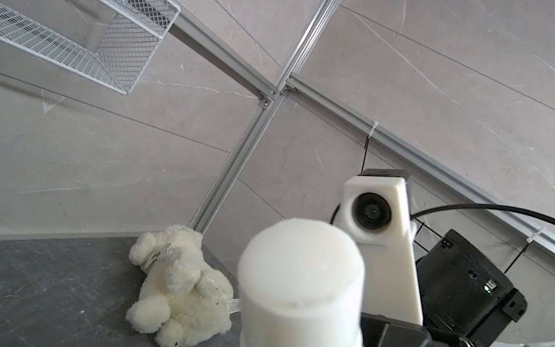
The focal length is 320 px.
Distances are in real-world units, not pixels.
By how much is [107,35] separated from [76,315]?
37.6cm

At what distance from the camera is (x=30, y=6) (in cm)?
43.2

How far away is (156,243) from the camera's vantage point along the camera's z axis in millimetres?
594

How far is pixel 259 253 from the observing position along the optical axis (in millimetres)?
58

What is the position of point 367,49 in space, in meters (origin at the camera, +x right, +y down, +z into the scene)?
(0.226, -0.282, 0.777)

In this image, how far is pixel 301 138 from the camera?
0.83 metres

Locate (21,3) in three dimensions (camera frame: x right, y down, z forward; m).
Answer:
(-0.310, -0.192, 0.424)

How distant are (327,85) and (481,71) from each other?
348mm

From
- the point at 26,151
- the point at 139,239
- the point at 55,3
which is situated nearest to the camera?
the point at 55,3

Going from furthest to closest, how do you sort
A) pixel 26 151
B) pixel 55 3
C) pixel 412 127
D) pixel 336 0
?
pixel 336 0
pixel 412 127
pixel 26 151
pixel 55 3

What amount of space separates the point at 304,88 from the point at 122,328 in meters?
0.61

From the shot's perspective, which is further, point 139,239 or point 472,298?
point 139,239

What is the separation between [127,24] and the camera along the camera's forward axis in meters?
0.47

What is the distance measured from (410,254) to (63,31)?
1.713 ft

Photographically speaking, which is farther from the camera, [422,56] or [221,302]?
[422,56]

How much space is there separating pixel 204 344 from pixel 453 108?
66.3cm

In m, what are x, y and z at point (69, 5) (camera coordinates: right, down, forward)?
(-0.276, -0.209, 0.461)

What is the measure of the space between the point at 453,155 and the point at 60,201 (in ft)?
2.51

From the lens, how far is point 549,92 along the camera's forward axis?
583mm

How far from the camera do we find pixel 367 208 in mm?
168

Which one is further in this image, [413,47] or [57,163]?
[413,47]

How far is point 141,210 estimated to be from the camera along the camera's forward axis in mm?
741

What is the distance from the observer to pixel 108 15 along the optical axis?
1.640ft
